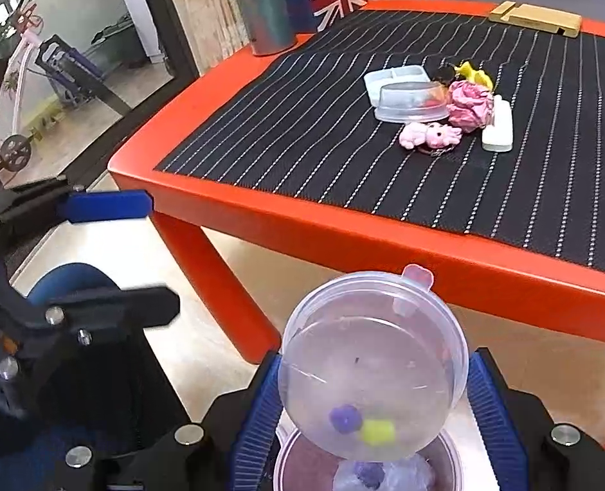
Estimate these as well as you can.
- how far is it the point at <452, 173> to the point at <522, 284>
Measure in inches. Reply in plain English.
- Looks like 3.7 in.
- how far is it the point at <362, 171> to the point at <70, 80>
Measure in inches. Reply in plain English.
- Looks like 69.2 in.
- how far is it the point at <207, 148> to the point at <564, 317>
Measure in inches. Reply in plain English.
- Looks like 12.9 in.
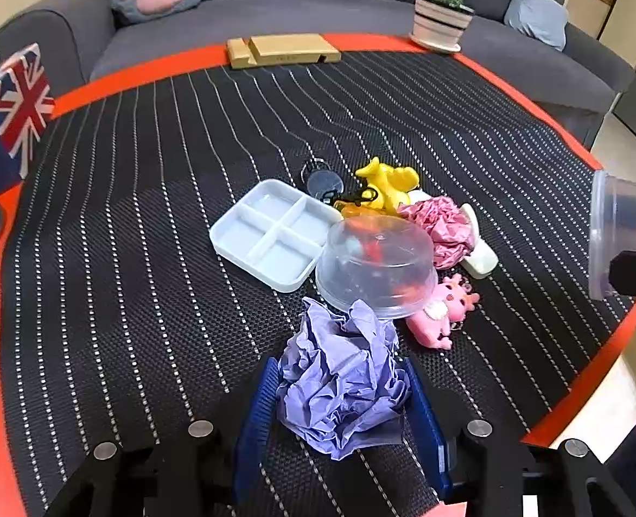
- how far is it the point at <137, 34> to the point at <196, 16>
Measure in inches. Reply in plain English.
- Looks like 6.0 in.
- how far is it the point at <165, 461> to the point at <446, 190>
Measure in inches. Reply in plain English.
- Looks like 9.1 in.
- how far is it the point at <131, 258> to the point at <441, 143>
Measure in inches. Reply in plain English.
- Looks like 9.8 in.
